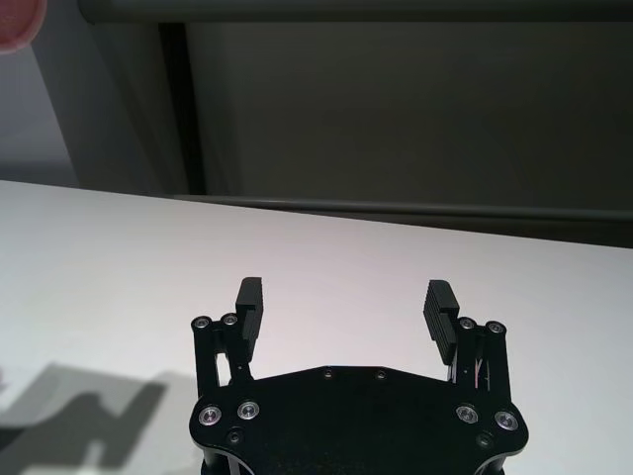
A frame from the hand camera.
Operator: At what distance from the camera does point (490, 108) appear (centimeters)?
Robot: 83.1 centimeters
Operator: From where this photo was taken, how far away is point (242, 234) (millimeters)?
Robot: 442 millimeters
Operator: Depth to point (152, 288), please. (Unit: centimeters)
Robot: 35.9 centimeters
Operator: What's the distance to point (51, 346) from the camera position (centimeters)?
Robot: 29.6 centimeters
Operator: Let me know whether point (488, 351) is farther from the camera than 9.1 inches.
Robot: no
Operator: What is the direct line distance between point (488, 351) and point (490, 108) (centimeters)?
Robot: 82.7 centimeters
